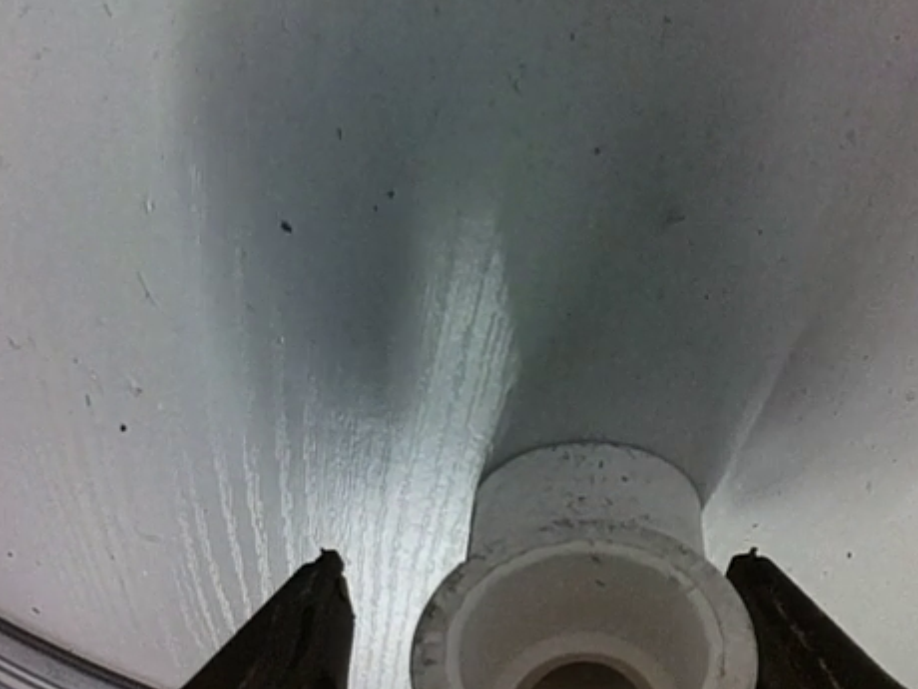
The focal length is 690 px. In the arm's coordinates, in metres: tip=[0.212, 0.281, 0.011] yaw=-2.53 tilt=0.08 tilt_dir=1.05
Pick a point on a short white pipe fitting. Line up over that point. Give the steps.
Short white pipe fitting: pixel (583, 616)
Spot straight below the gripper: (552, 515)
Gap right in the picture ~ 0.004 m
Gap up in the picture ~ 0.020 m (as if seen from straight overhead; perspective puts the point's pixel below the landing spot)
Picture right, in the arm's axes = (cos(yaw), sin(yaw)) = (cos(-2.53), sin(-2.53)) = (-0.819, -0.574)
Picture up, in the arm's axes = (-sin(yaw), cos(yaw)) = (0.574, -0.819)
Move = gap right * picture right + gap up * picture up = 0.004 * (-0.819, -0.574) + 0.020 * (0.574, -0.819) = (0.008, -0.019) m
Goal = tip + move = (0.212, 0.281) + (0.008, -0.019) = (0.220, 0.262) m
Distance to move = sqrt(0.008**2 + (-0.019)**2) = 0.021 m
Lined up already (within 0.02 m)? 0.021 >= 0.02, so no
